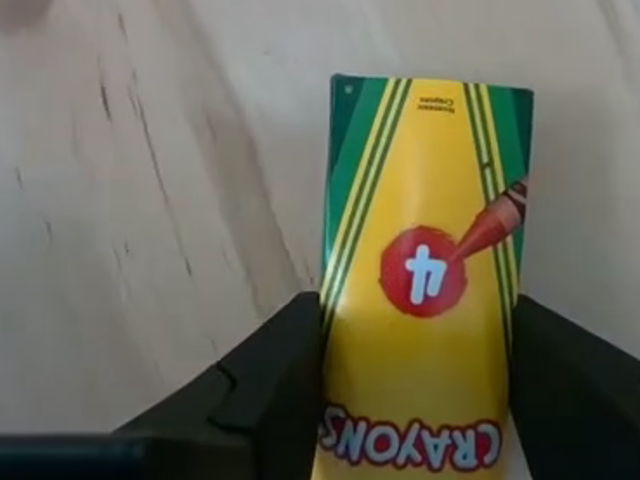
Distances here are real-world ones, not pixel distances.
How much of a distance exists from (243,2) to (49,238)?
5.5 cm

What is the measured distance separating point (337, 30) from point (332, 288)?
48mm

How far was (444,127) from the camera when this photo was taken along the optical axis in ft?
0.28

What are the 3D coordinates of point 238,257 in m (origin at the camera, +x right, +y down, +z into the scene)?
(-0.014, 0.003, 0.103)

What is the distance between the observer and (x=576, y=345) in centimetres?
8.0

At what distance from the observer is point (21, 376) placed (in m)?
0.10

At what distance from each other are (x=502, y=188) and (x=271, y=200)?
41mm

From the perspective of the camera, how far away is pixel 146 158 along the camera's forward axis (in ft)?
0.34

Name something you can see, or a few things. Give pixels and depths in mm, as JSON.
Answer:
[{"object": "yellow crayon box", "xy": [425, 333], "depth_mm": 86}]

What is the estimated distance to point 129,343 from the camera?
10.4 centimetres

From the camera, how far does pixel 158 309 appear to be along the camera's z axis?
10.3cm

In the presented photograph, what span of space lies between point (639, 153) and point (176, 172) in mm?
85

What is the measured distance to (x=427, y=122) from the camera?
0.285 ft

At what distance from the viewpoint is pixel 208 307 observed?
10.3cm

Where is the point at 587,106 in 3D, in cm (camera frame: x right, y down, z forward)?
(5.0, -2.5, 10.0)
